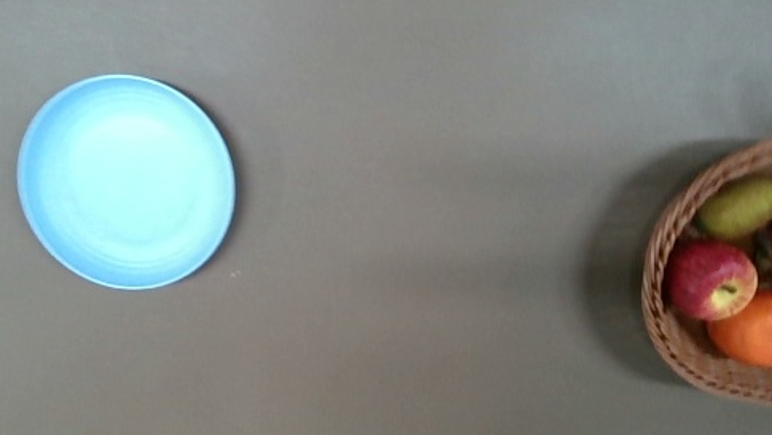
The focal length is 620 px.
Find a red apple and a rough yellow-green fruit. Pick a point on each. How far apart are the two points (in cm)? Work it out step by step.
Red apple: at (710, 279), depth ≈ 52.5 cm
Rough yellow-green fruit: at (747, 204), depth ≈ 51.9 cm
Gap in the image plane ≈ 7.0 cm
Depth gap = 52.5 - 51.9 = 0.6 cm
Total distance = sqrt(gap in the image plane^2 + depth gap^2) = sqrt(7.0^2 + 0.6^2) = 7.0 cm
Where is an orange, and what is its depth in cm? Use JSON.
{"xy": [764, 335], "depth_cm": 53.8}
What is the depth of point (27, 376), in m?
0.638
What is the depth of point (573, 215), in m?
0.592
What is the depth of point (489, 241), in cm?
59.9
